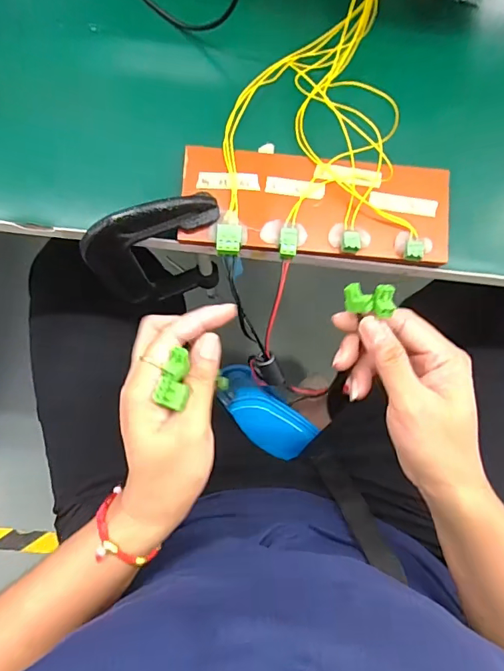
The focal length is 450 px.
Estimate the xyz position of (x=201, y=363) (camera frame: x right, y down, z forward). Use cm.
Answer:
(-3.3, 1.8, 29.2)

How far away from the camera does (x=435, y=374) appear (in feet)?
0.96

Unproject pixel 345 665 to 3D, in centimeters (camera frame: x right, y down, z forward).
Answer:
(4.2, 15.0, 20.3)

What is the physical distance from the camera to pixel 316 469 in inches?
17.87

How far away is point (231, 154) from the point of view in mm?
323

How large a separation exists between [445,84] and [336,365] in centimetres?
34.4

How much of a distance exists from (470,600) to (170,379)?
0.27m

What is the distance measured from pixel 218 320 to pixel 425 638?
0.21 metres

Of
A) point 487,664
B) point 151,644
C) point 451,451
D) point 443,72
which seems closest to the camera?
point 151,644

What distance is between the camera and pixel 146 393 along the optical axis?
0.28m

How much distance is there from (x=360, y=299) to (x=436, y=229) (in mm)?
92

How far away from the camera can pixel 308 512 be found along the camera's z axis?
1.259 ft

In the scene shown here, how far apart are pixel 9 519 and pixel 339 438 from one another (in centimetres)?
91.6

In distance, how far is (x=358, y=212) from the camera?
12.80 inches

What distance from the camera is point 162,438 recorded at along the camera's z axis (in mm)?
278

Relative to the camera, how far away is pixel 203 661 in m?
0.20

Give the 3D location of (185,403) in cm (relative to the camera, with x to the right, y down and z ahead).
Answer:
(-4.1, 4.2, 27.8)

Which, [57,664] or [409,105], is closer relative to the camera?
[57,664]

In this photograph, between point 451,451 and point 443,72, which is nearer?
point 451,451

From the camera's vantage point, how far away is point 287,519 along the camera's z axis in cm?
37.1

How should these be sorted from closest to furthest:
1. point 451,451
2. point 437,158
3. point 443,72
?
point 451,451, point 443,72, point 437,158

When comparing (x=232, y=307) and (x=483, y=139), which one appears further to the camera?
(x=483, y=139)
